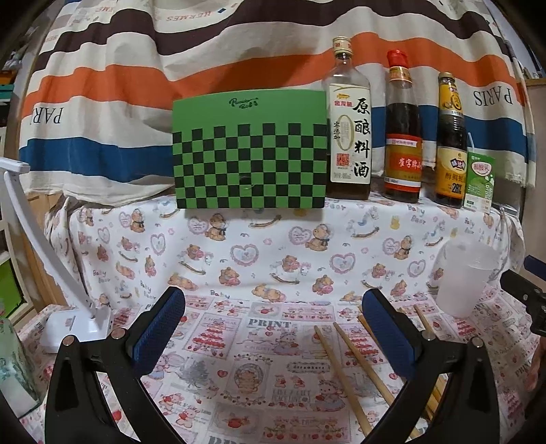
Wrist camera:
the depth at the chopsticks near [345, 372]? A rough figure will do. Roughly 16 centimetres.
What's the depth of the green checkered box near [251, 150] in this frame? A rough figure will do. Roughly 21 centimetres.
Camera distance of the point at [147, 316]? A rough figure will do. Roughly 7 centimetres.
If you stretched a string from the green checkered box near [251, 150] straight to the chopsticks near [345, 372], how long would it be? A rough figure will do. Roughly 25 centimetres.
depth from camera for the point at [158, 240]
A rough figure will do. Roughly 27 centimetres.
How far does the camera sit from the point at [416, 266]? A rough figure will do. Roughly 26 centimetres.
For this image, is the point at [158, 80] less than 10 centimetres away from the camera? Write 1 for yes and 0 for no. 0
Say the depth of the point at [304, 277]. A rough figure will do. Roughly 28 centimetres.
